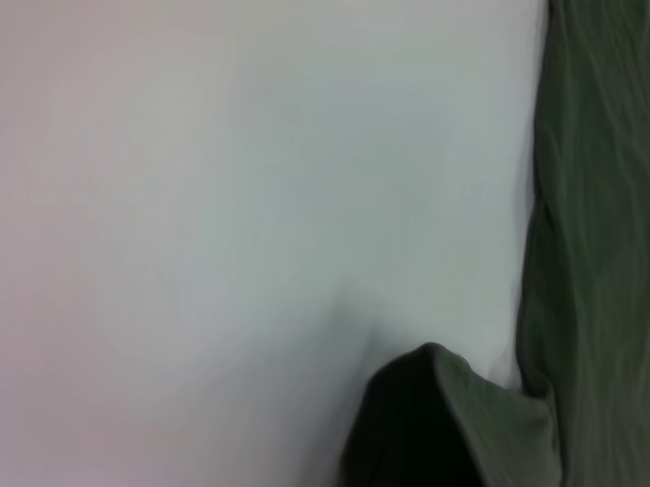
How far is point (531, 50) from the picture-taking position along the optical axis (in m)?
0.374

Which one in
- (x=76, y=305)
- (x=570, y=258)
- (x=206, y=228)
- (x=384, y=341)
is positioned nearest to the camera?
(x=76, y=305)

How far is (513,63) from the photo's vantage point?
1.170ft

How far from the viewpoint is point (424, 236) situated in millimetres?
269

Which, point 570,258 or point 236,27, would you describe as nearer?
point 236,27

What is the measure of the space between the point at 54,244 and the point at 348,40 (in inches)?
6.12

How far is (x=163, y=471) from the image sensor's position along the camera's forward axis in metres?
0.170

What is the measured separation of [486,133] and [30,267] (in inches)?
9.34

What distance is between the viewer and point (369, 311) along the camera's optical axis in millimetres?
236

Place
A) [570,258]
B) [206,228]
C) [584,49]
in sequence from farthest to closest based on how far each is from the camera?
[584,49] > [570,258] > [206,228]

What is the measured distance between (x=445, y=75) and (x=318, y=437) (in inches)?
7.47

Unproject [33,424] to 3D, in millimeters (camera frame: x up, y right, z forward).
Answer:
(-43, -69, 151)

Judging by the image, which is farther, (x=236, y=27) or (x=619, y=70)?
(x=619, y=70)

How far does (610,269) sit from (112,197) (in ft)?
1.001

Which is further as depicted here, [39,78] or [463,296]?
[463,296]

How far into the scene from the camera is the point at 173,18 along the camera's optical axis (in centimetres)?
20.5

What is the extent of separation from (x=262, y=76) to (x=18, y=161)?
94 millimetres

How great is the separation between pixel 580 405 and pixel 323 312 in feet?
0.509

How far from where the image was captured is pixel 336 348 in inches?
8.70

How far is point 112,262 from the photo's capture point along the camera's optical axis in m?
0.173

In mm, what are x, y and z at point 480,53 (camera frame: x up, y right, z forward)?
(105, 87, 335)

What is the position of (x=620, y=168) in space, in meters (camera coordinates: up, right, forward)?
(0.052, 0.198, 0.411)

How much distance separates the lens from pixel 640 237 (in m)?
0.413
